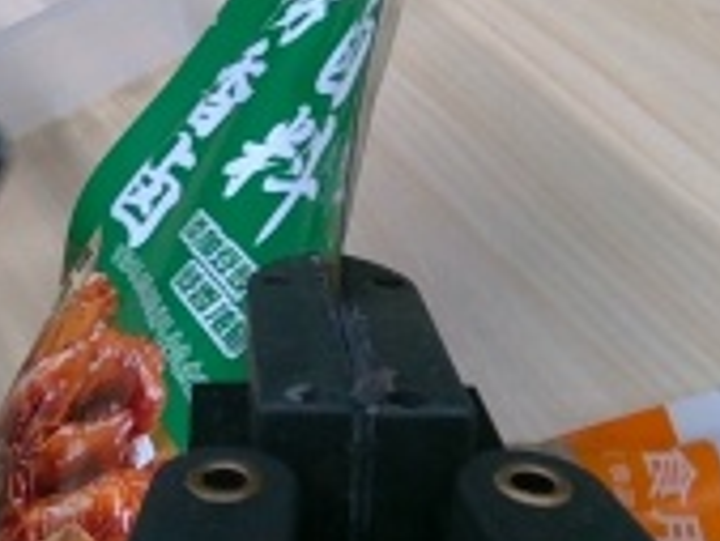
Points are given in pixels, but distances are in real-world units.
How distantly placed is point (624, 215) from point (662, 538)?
0.364 feet

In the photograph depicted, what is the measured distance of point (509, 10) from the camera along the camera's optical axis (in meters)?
0.357

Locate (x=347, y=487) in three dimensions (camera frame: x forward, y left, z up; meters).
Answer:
(0.078, 0.001, -0.018)

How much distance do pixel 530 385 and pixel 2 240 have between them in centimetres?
17.1

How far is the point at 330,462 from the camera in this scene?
7.7cm

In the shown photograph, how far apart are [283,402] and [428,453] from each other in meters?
0.013

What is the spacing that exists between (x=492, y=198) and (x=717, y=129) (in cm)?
7.8

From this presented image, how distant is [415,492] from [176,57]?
0.285m

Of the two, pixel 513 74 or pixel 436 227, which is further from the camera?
pixel 513 74

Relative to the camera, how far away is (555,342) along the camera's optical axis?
26.7 cm

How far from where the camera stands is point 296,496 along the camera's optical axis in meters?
0.069

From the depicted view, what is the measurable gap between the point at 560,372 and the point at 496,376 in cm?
1.7

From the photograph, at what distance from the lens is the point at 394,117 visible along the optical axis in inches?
12.76

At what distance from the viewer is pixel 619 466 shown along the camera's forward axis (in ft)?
0.715

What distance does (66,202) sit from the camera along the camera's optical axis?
303 millimetres

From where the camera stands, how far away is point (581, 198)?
300 mm

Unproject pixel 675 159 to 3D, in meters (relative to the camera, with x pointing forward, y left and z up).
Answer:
(0.308, -0.098, 0.035)

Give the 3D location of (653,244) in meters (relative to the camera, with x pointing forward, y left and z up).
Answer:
(0.288, -0.085, 0.008)

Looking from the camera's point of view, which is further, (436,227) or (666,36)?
(666,36)

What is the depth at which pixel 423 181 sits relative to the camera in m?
0.306
